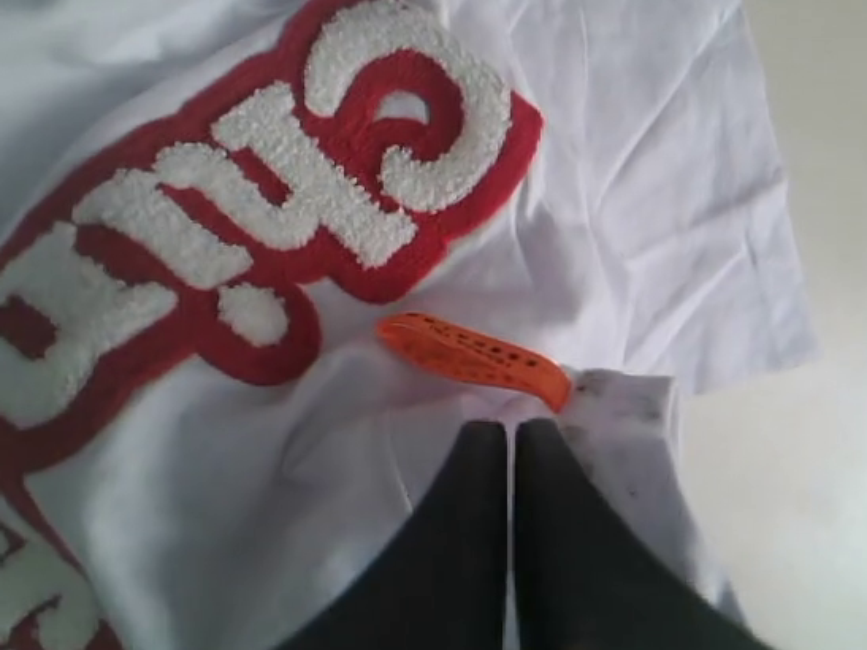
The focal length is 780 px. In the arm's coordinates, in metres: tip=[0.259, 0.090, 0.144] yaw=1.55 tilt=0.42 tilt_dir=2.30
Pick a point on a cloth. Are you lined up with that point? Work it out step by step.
Cloth: at (227, 504)
Spot straight below the gripper: (399, 363)
Gap right in the image ≈ -0.042 m
Gap up in the image ≈ -0.033 m
Image right, in the arm's axes = (cos(yaw), sin(yaw)) = (cos(1.55), sin(1.55)) = (0.021, 1.000)
Image up, in the arm's axes = (-sin(yaw), cos(yaw)) = (-1.000, 0.021)
Move = gap right × image right + gap up × image up = -0.042 × (0.021, 1.000) + (-0.033) × (-1.000, 0.021) = (0.032, -0.043) m
Goal = tip + move = (0.259, 0.090) + (0.032, -0.043) = (0.291, 0.047) m
Length of the move = √(0.032² + (-0.043)²) = 0.054 m
Lined up (within 0.02 m)? 0.054 ≥ 0.02, so no
